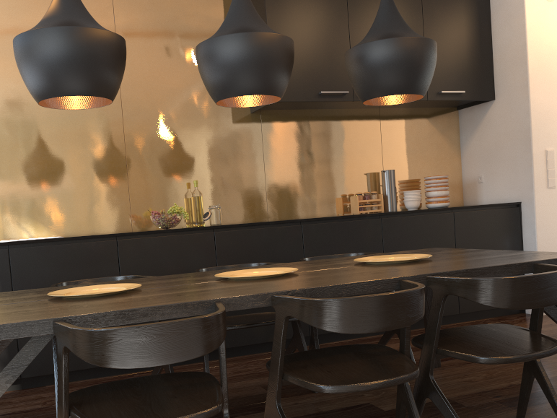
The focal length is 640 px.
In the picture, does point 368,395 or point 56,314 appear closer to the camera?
point 56,314

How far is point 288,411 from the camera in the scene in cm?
296

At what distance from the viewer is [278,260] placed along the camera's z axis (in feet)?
14.2

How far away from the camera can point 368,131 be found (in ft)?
17.8

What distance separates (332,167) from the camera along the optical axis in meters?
5.29

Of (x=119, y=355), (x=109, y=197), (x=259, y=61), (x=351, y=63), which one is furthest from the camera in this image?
(x=109, y=197)

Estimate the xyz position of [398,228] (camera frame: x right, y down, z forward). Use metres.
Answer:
(0.88, 0.14, 4.69)

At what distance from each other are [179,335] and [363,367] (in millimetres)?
742

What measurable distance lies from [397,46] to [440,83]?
98.9 inches

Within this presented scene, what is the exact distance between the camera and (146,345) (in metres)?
1.66

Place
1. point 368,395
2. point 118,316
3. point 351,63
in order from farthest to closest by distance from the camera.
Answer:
point 368,395, point 351,63, point 118,316

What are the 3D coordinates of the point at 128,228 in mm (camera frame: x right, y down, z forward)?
(-1103, 143, 4650)

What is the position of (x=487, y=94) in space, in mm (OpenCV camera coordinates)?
(1693, -920, 5298)

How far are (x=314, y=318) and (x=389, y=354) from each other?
498 mm

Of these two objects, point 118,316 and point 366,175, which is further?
point 366,175

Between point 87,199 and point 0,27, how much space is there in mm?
1289

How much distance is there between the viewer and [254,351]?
4276 mm

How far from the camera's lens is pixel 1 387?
1836 mm

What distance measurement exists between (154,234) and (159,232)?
0.14 feet

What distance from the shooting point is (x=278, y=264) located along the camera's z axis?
323 cm

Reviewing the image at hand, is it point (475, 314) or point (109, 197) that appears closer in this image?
point (109, 197)

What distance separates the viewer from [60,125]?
4503mm

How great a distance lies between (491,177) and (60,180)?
3441mm
